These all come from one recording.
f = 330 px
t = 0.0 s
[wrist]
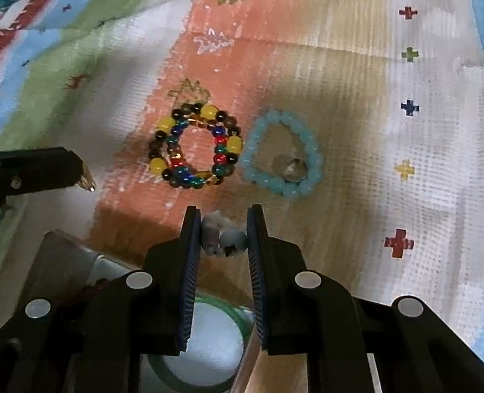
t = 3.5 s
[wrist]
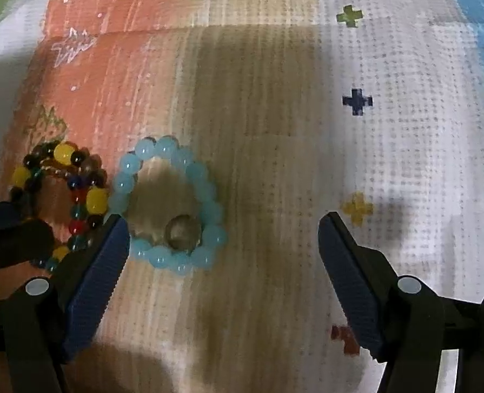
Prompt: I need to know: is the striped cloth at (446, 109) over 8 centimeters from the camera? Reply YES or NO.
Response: YES.

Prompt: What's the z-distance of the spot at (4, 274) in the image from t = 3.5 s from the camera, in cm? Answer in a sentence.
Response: From the lens, the spot at (4, 274) in the image from t = 3.5 s is about 16.7 centimeters away.

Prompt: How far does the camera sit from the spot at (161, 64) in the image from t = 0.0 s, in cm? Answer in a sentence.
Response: The distance from the camera to the spot at (161, 64) in the image from t = 0.0 s comes out to 30.6 centimeters.

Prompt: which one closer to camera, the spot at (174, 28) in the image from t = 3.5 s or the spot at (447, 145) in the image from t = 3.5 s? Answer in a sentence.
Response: Of the spot at (174, 28) in the image from t = 3.5 s and the spot at (447, 145) in the image from t = 3.5 s, nearest the camera position is the spot at (447, 145) in the image from t = 3.5 s.

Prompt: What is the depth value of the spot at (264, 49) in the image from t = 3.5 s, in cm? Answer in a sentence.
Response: The spot at (264, 49) in the image from t = 3.5 s is at a depth of 17.8 centimeters.

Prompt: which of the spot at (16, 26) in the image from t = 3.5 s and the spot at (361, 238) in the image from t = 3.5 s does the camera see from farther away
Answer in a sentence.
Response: Of the spot at (16, 26) in the image from t = 3.5 s and the spot at (361, 238) in the image from t = 3.5 s, the one with the larger depth is the spot at (16, 26) in the image from t = 3.5 s.

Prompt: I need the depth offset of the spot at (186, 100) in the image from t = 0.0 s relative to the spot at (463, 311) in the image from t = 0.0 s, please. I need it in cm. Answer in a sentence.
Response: The additional distance from the camera to the spot at (186, 100) in the image from t = 0.0 s, beyond the spot at (463, 311) in the image from t = 0.0 s, is 10.3 centimeters.

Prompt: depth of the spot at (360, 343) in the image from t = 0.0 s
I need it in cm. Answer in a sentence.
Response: The z-distance from the camera to the spot at (360, 343) in the image from t = 0.0 s is 6.1 centimeters.

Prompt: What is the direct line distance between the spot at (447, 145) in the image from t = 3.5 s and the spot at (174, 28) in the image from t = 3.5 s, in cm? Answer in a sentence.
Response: The spot at (174, 28) in the image from t = 3.5 s lies at a distance from the spot at (447, 145) in the image from t = 3.5 s of about 17.7 centimeters.

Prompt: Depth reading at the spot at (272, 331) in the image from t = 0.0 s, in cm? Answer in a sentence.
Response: The camera sees the spot at (272, 331) in the image from t = 0.0 s at a depth of 7.1 centimeters.

